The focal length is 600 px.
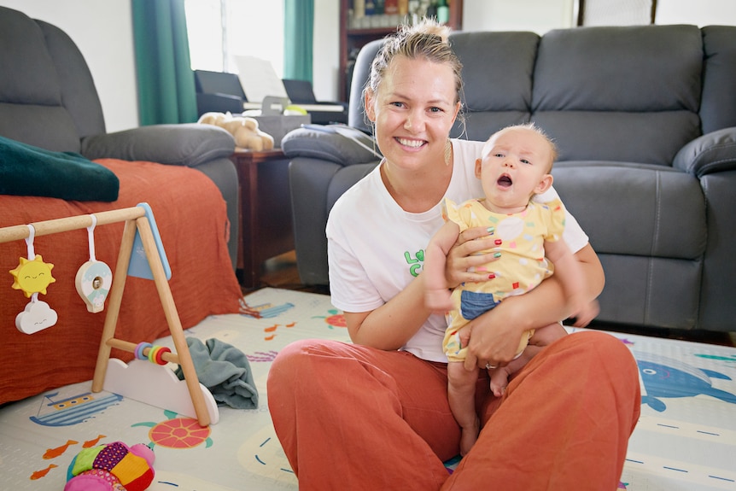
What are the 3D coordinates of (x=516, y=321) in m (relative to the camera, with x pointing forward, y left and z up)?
(0.95, -0.23, -0.12)

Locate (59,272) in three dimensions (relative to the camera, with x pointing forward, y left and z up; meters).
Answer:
(1.46, 0.75, -0.07)

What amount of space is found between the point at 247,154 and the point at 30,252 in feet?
4.43

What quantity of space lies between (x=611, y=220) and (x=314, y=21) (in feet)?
11.3

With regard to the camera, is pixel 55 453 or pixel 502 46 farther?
pixel 502 46

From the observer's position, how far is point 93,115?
2.26 m

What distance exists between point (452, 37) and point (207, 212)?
1434 millimetres

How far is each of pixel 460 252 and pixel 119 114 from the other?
7.65 feet

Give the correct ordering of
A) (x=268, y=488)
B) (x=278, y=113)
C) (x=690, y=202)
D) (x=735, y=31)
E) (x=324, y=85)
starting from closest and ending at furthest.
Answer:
(x=268, y=488)
(x=690, y=202)
(x=735, y=31)
(x=278, y=113)
(x=324, y=85)

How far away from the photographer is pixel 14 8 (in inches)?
89.0

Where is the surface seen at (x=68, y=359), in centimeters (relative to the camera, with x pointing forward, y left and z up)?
(152, 75, -29)

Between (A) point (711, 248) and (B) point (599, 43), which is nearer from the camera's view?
(A) point (711, 248)

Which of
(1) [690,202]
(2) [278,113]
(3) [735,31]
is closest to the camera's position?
(1) [690,202]

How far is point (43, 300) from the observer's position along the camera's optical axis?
143cm

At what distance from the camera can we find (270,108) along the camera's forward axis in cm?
309

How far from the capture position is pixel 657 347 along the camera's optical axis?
182 cm

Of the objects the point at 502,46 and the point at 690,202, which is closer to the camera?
the point at 690,202

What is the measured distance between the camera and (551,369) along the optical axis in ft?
2.80

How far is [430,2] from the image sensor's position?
4828mm

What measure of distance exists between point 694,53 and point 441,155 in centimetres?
187

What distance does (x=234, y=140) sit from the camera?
7.70 ft

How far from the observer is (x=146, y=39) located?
2.84 metres

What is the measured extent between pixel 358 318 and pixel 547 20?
4.31 meters
